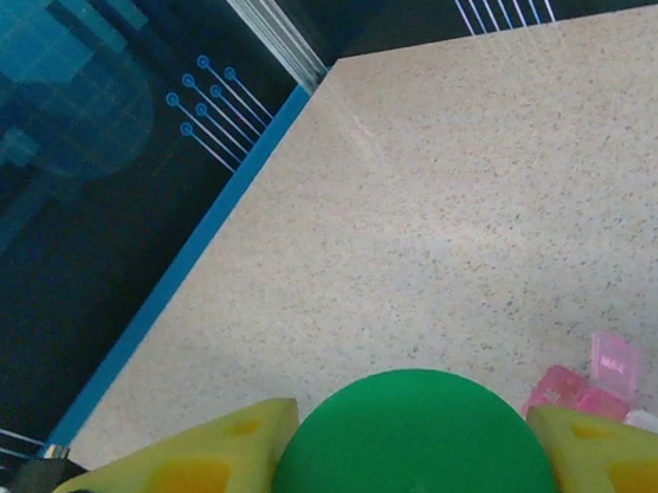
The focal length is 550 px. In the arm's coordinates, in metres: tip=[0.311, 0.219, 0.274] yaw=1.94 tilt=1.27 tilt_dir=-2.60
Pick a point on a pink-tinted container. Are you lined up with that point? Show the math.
Pink-tinted container: at (599, 377)
Spot straight below the gripper: (419, 432)
Error right in the picture ~ -0.007 m, ignoring height (the point only appears right of the landing spot because of the viewpoint)
Error up in the picture ~ 0.122 m
Picture right, in the arm's axes = (cos(yaw), sin(yaw)) = (cos(1.94), sin(1.94)) = (-0.361, 0.933)
Picture up, in the arm's axes = (-sin(yaw), cos(yaw)) = (-0.933, -0.361)
Move = error right * picture right + error up * picture up = -0.007 * (-0.361, 0.933) + 0.122 * (-0.933, -0.361) = (-0.111, -0.051) m
New position = tip + move = (0.311, 0.219) + (-0.111, -0.051) = (0.200, 0.168) m
Length of the move = sqrt((-0.111)**2 + (-0.051)**2) = 0.122 m
Lined up (within 0.02 m)? 0.122 >= 0.02, so no
